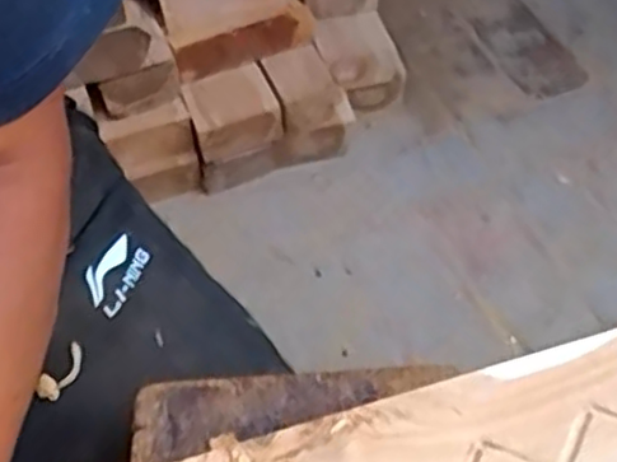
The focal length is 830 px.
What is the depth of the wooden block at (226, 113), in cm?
108.5
